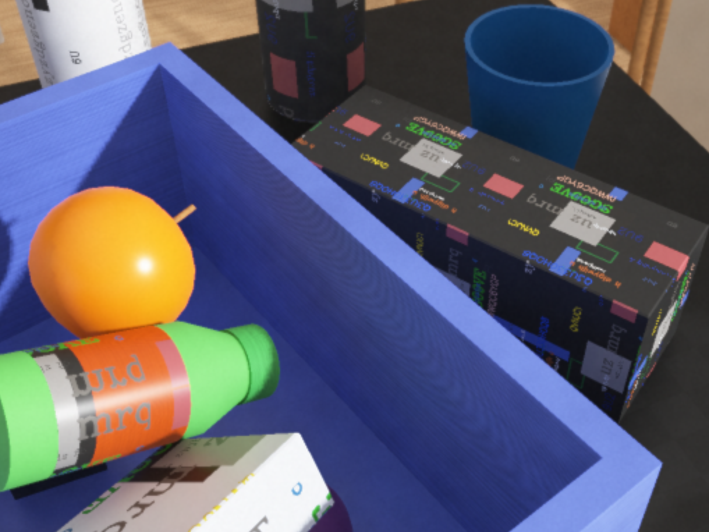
(1) Which is closest to the camera between the spot at pixel x=201, y=357 and the can at x=309, y=17?
A) the can at x=309, y=17 B) the spot at pixel x=201, y=357
Solution: B)
(2) Which sits in front relative to the camera, the spot at pixel x=105, y=467 or the bottle at x=106, y=397?
A) the bottle at x=106, y=397 B) the spot at pixel x=105, y=467
Solution: A)
(3) What distance is the spot at pixel x=585, y=273 from the camera at?
A) 0.28 m B) 0.13 m C) 0.40 m D) 0.19 m
Solution: C)
(4) If you measured straight from the spot at pixel x=142, y=426 to the box at x=521, y=238 with a ruler, what would you get?
A) 0.18 m B) 0.08 m C) 0.05 m D) 0.12 m
Solution: A)
(5) which one is more distant the cup at x=536, y=57 or the box at x=521, y=238
A) the box B) the cup
Solution: B)
